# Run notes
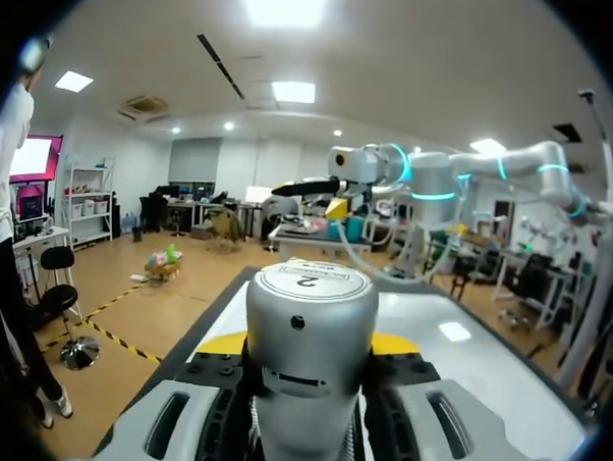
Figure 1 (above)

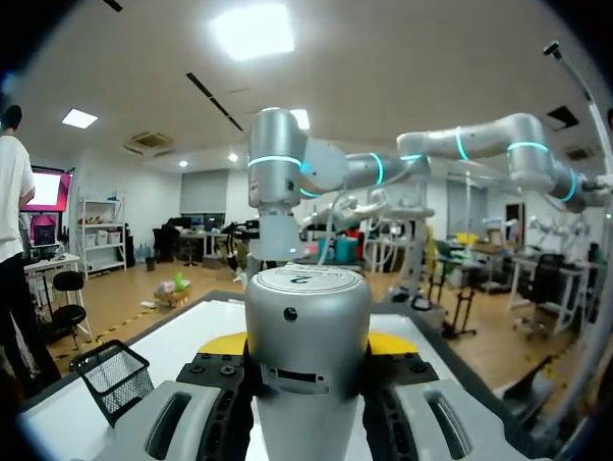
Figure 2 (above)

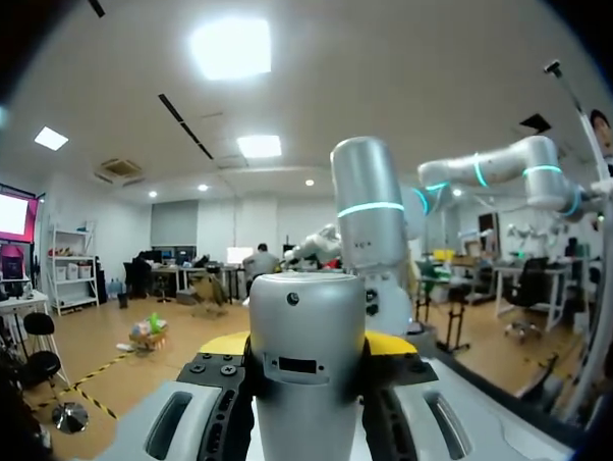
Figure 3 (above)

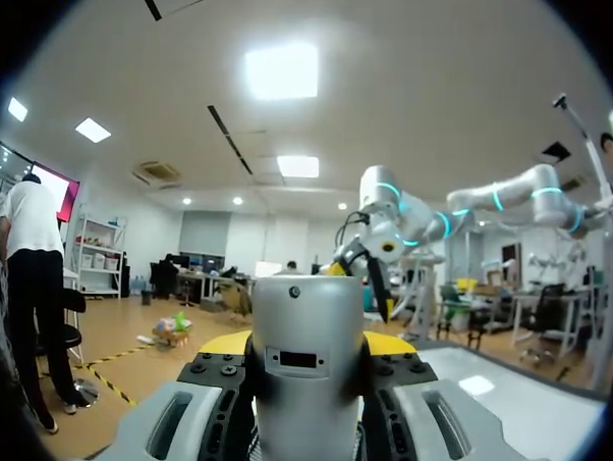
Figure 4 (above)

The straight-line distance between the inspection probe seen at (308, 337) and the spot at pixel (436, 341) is 0.73 m.
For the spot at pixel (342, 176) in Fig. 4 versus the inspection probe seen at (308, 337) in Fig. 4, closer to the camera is the inspection probe seen at (308, 337) in Fig. 4.
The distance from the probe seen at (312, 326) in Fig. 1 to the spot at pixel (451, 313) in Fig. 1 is 0.56 m.
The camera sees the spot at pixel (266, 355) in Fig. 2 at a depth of 0.07 m.
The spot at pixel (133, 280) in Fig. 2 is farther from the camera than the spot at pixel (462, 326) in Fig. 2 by 1.19 m.
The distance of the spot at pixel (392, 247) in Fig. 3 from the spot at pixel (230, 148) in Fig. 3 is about 3.28 m.
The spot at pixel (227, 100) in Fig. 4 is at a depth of 1.89 m.
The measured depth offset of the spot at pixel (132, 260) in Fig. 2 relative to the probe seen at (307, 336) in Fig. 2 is 3.67 m.
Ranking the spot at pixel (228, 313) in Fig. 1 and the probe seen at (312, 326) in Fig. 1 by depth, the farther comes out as the spot at pixel (228, 313) in Fig. 1.
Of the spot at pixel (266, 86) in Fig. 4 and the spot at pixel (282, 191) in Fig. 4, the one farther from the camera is the spot at pixel (282, 191) in Fig. 4.
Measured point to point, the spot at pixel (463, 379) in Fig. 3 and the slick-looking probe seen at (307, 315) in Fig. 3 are 0.48 m apart.
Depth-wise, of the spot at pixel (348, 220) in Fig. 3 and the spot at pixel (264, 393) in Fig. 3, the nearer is the spot at pixel (264, 393) in Fig. 3.
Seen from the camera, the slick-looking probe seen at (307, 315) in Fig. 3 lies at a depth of 0.07 m.
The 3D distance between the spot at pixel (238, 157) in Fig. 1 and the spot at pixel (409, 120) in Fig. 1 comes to 3.69 m.
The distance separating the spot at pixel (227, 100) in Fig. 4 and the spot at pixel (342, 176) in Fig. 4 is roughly 2.26 m.
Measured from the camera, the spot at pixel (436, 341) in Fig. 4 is 0.56 m away.
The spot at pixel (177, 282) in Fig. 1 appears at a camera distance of 2.10 m.
